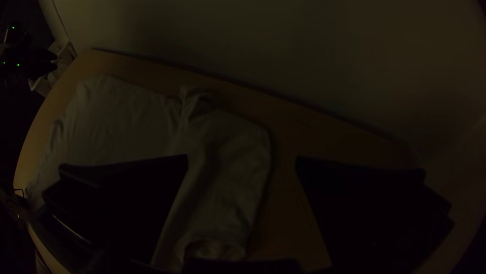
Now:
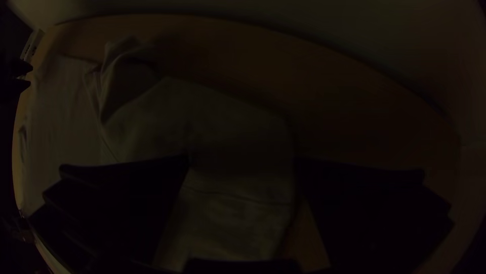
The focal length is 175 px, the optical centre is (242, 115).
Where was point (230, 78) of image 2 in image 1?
[243, 113]
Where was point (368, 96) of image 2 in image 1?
[308, 122]
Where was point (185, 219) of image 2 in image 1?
[220, 171]
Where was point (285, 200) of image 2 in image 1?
[267, 162]
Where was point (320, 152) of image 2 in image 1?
[282, 144]
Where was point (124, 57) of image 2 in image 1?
[200, 95]
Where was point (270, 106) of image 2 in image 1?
[260, 125]
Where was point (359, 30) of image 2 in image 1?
[305, 91]
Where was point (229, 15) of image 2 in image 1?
[242, 83]
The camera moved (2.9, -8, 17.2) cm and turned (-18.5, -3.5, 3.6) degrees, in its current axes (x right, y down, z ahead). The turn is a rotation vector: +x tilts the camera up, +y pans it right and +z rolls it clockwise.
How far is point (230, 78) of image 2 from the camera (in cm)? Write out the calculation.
In image 1: (243, 113)
Lens distortion: small
With the camera's turn undone = (243, 113) rotated by (18.5, 3.5, -3.6) degrees = (252, 54)
Disparity in y = 54 - 78 = -24 px
Pixels from centre = 54 - 115 = -61 px
Depth = (focal length * move down - pixels from centre * move ahead) / disparity = (175 * (-8) - (-61) * 17.2) / (-24) = (-1400 - (-1049.2)) / (-24) = -350.8 / (-24) = 14.6 cm
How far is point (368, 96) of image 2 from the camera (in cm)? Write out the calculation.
In image 1: (308, 122)
Lens distortion: too large to triangulate
Depth by eye: about 13.1 cm
